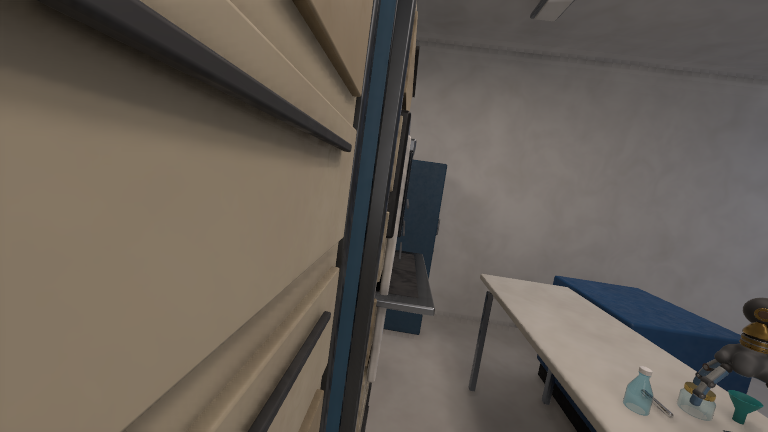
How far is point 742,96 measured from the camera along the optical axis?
3261 millimetres

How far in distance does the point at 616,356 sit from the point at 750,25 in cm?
307.1

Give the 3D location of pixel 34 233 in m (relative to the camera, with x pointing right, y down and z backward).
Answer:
(-0.099, 0.005, -0.084)

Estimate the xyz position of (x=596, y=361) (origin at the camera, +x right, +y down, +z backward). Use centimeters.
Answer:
(94.3, 64.6, -131.6)

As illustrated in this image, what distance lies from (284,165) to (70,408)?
0.594 feet

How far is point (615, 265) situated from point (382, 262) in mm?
3874

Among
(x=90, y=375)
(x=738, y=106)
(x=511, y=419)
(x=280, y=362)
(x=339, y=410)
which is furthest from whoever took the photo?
(x=738, y=106)

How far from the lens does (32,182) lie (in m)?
0.081

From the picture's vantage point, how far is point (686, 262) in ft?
11.491

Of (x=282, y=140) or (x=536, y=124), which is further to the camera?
(x=536, y=124)

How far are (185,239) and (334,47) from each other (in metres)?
0.280

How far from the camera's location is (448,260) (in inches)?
146.16

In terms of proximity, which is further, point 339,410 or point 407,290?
point 407,290

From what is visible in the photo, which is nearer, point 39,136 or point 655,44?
point 39,136

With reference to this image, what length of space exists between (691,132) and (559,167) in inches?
57.26

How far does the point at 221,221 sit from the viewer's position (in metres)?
0.170

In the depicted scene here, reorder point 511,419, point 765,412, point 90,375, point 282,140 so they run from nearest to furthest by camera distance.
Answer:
point 90,375, point 282,140, point 511,419, point 765,412

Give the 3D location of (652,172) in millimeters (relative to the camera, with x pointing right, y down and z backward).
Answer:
(3094, -501, -3418)

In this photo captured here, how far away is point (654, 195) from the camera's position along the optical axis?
344.5 centimetres

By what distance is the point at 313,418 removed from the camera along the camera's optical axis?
52.9 cm

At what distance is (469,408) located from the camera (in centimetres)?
224.1

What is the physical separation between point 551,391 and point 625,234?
2240mm

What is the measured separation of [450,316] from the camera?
3.793 m
